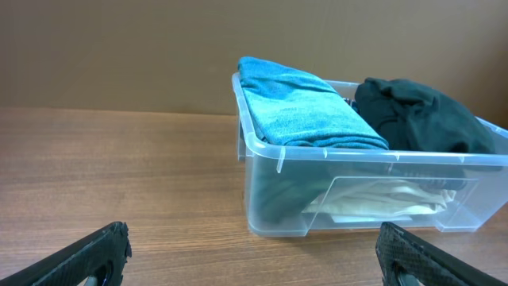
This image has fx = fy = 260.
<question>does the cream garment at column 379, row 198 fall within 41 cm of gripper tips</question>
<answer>Yes</answer>
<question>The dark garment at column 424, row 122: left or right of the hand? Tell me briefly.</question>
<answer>Right for the dark garment at column 424, row 122.</answer>
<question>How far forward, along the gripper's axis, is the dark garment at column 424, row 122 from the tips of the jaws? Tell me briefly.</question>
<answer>25.1 cm ahead.</answer>
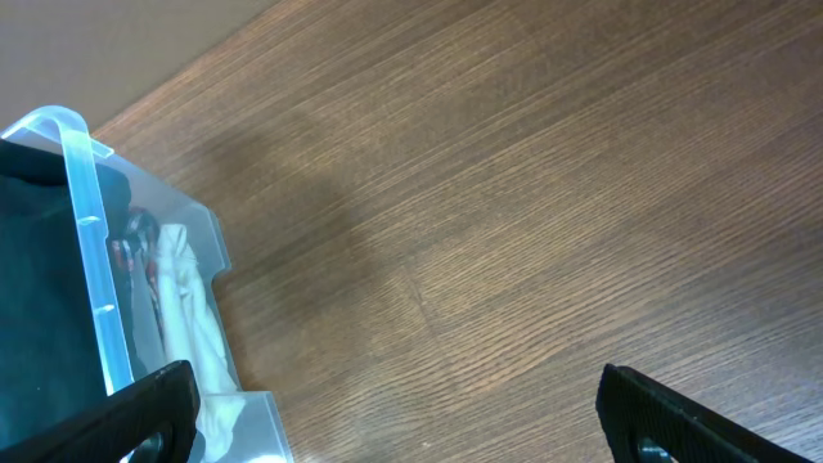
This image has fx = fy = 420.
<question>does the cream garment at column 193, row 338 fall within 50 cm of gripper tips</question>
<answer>Yes</answer>
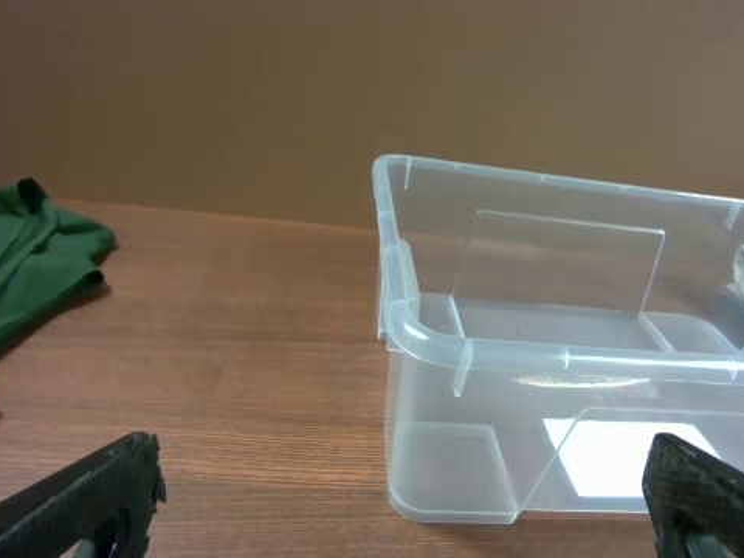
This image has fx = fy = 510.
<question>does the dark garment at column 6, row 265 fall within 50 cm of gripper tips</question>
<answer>Yes</answer>
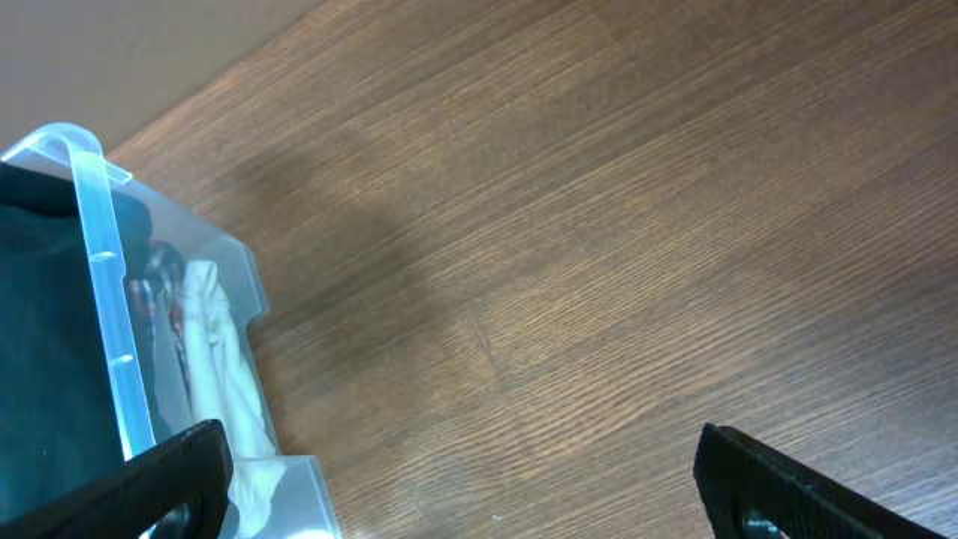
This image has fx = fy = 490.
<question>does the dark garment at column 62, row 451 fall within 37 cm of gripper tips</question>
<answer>Yes</answer>
